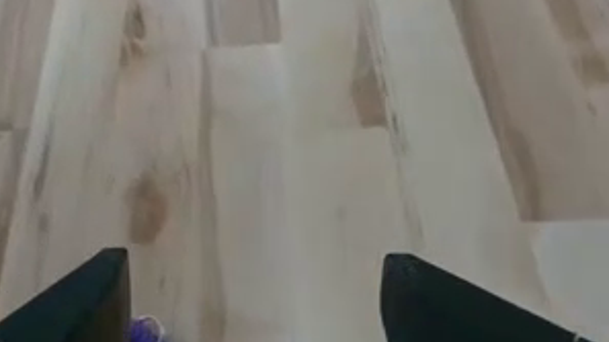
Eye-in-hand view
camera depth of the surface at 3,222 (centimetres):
29
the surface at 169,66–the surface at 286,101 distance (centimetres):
7
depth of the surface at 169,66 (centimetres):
35
